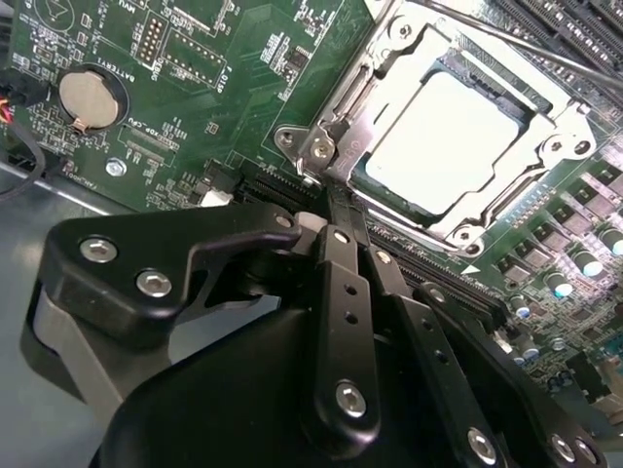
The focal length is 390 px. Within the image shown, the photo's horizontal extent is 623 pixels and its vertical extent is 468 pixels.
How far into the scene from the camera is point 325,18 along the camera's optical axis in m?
0.121

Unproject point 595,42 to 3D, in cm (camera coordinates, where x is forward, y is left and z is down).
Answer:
(12.1, -9.0, -6.0)

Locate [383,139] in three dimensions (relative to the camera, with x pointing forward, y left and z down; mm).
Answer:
(135, -26, -32)

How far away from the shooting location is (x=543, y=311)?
0.189 metres

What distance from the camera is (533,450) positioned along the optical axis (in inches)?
3.02

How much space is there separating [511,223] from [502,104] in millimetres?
53

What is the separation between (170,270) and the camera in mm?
75

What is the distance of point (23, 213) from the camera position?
0.138 m

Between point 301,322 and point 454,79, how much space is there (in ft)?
0.301

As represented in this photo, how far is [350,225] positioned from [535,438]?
0.080 m

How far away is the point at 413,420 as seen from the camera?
7.2cm

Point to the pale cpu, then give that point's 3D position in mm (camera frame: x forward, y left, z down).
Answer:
[443, 146], at (135, -47, -30)

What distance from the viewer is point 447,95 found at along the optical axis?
0.126m

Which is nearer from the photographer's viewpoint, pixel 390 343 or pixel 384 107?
pixel 390 343

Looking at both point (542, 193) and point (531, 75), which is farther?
point (542, 193)

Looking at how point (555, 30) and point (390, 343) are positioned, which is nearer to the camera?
point (390, 343)

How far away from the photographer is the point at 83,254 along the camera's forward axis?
0.222 ft

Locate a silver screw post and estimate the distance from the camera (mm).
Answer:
(318,148), 140 mm

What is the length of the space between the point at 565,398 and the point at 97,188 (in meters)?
0.263

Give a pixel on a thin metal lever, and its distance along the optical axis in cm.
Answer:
[506,41], 12.1 cm

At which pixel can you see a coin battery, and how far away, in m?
[91, 97], 0.132 m

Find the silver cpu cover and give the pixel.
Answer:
(382, 71)
